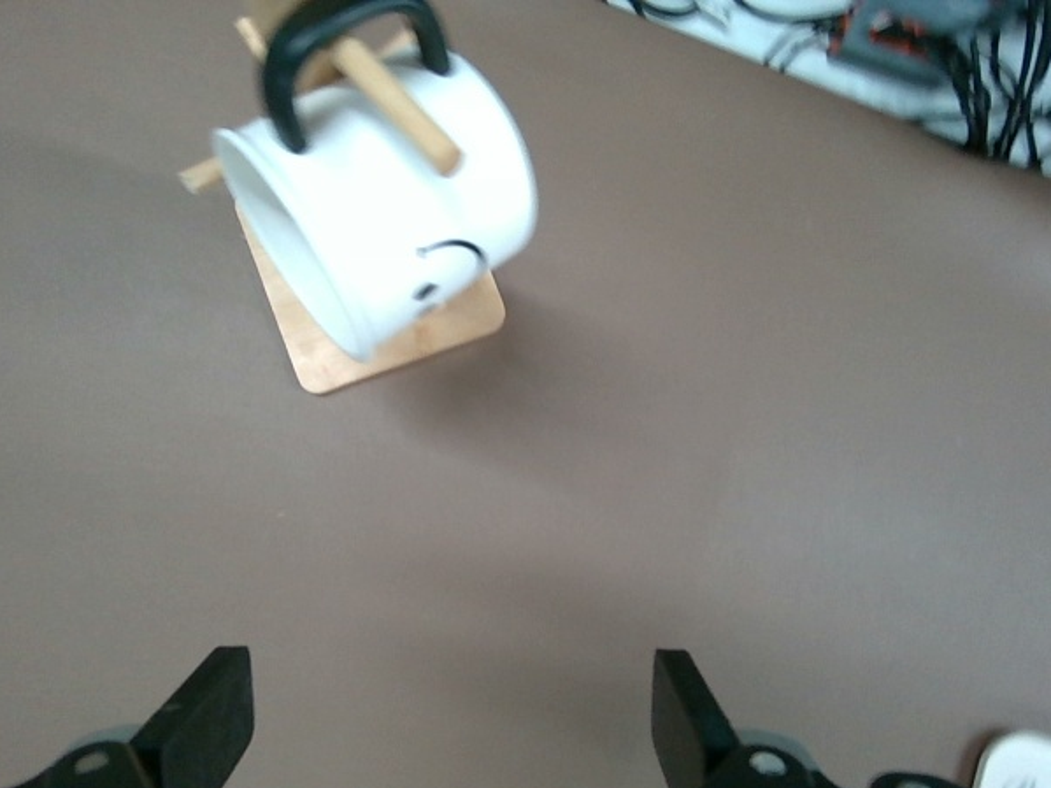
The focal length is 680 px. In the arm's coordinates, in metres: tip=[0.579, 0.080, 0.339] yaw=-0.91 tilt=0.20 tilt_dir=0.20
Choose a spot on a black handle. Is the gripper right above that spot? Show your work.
Black handle: pixel (285, 51)
Going straight down, the gripper lands at: (442, 555)
Offset right in the image ≈ -0.044 m
Offset up in the image ≈ 0.173 m
Image right, in the arm's axes = (cos(yaw), sin(yaw)) = (cos(-0.91), sin(-0.91)) = (0.614, -0.790)
Image up, in the arm's axes = (-sin(yaw), cos(yaw)) = (0.790, 0.614)
Move = offset right × image right + offset up × image up = -0.044 × (0.614, -0.790) + 0.173 × (0.790, 0.614) = (0.110, 0.141) m
New position = tip + move = (0.579, 0.080) + (0.110, 0.141) = (0.689, 0.221) m
Distance to move = √(0.110² + 0.141²) = 0.179 m
Lined up (within 0.02 m)? 0.179 ≥ 0.02, so no
